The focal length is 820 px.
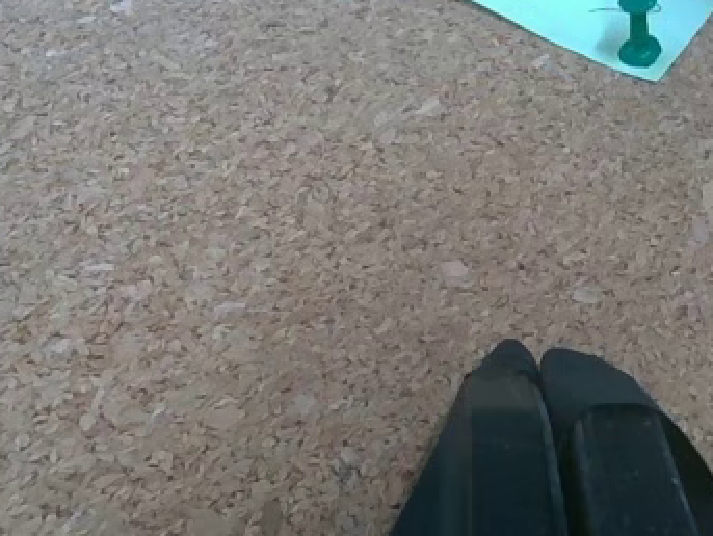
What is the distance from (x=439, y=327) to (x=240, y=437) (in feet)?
0.097

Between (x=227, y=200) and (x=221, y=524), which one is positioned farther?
(x=227, y=200)

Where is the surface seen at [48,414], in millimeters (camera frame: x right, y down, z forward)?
(-37, 18, 103)

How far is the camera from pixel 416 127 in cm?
13.6

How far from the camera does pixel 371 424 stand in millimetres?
101

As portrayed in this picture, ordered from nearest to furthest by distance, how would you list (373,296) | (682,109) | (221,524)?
(221,524), (373,296), (682,109)

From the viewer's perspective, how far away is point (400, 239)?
0.120m

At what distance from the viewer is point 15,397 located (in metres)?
0.105

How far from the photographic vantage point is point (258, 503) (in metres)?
0.095

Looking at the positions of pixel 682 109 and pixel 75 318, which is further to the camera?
pixel 682 109

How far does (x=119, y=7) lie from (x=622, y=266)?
103 mm

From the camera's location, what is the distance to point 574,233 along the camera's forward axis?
12.1 cm

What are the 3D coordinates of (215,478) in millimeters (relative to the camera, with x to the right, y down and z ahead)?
(-16, 25, 97)

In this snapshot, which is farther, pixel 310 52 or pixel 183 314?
pixel 310 52

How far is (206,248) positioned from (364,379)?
31 mm

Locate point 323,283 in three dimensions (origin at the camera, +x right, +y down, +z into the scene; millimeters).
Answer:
(-4, 2, 115)

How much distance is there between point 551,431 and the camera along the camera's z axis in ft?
0.259

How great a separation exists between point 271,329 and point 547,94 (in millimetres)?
66

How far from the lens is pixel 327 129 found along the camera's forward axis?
136mm

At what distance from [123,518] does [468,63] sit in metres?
0.095

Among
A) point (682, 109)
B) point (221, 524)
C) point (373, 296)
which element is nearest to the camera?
point (221, 524)

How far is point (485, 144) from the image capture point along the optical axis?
0.438ft

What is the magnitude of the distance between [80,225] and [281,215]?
28mm
